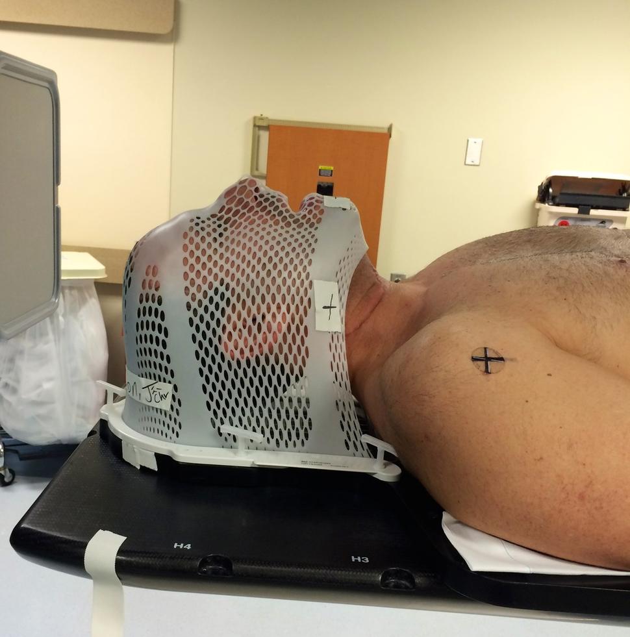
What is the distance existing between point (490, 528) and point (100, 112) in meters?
2.07

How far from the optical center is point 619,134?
207 centimetres

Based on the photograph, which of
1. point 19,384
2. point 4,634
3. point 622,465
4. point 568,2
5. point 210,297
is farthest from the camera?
point 568,2

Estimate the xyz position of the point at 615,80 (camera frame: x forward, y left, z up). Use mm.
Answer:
(2016, -1162, 922)

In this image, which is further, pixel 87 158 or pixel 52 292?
pixel 87 158

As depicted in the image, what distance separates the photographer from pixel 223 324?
2.21ft

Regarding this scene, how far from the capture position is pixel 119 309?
218 cm

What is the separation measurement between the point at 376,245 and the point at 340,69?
27.0 inches

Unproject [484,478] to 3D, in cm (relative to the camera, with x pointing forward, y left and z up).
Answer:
(52, -17, -16)

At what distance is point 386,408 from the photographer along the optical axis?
0.63m

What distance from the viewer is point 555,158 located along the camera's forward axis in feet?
6.80

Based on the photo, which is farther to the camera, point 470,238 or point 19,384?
point 470,238

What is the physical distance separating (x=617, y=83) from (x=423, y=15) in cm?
80

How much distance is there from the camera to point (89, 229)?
213 centimetres

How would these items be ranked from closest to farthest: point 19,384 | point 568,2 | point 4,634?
point 4,634
point 19,384
point 568,2

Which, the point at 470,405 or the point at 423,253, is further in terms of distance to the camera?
the point at 423,253

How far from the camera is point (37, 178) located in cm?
61

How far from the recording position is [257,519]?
2.05 feet

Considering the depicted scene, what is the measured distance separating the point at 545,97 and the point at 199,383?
1.95 metres

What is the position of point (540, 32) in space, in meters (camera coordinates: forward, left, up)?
(1.97, -0.85, 1.08)

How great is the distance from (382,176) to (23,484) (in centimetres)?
166

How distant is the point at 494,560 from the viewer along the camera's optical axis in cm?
52

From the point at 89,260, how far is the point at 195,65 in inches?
33.6
